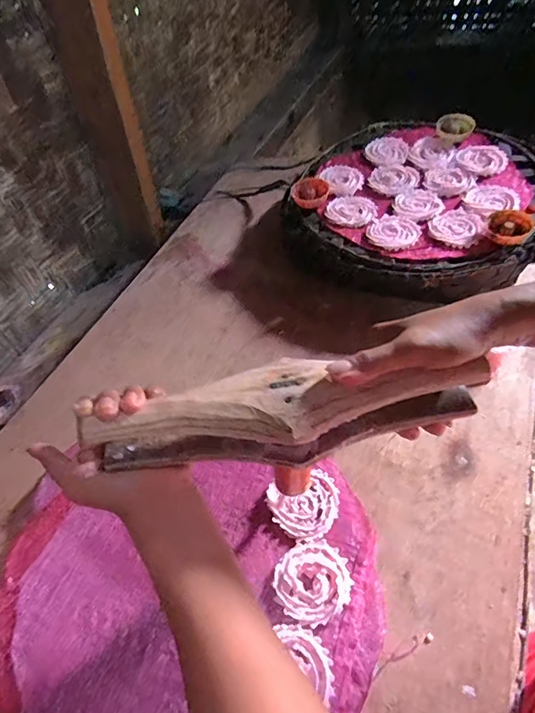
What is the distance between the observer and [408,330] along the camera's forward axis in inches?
12.47

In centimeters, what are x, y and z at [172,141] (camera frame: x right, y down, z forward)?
(-21.5, -48.4, 100.5)

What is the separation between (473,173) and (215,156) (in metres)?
0.642

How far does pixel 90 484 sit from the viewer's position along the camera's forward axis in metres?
0.328

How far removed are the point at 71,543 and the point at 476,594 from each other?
16.26 inches

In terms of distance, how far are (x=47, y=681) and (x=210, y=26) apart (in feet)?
3.944

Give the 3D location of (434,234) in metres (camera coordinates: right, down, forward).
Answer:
(0.243, -0.178, 0.649)

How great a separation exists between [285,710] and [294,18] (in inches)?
67.54

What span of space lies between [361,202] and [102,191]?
0.495 metres

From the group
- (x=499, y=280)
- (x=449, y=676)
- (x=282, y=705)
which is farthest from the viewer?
(x=499, y=280)

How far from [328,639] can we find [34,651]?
10.67 inches

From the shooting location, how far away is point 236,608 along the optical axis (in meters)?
0.304

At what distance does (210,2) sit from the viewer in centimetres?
98.8

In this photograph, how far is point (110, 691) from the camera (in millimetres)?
392

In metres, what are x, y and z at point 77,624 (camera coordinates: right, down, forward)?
(-0.183, 0.258, 0.429)

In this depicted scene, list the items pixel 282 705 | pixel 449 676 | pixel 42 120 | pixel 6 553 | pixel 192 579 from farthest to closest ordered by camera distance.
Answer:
pixel 42 120 → pixel 6 553 → pixel 449 676 → pixel 192 579 → pixel 282 705

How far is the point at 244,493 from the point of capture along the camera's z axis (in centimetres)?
50.1

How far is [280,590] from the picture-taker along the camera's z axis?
1.402 ft

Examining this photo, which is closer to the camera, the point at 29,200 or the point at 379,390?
the point at 379,390

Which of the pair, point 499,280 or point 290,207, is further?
point 290,207

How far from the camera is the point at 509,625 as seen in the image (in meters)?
0.405

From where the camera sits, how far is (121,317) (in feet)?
2.261
